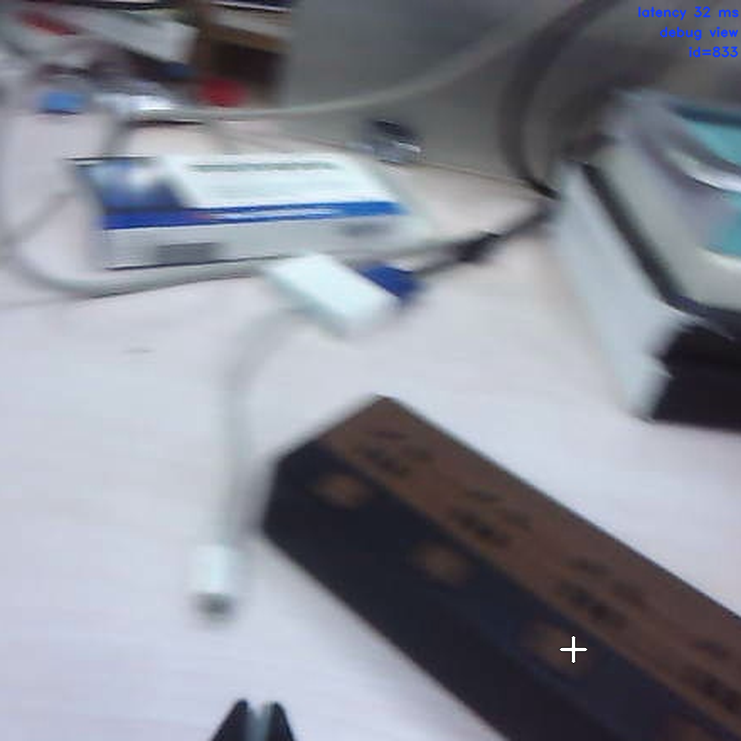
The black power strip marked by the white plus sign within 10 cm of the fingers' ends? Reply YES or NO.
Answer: NO.
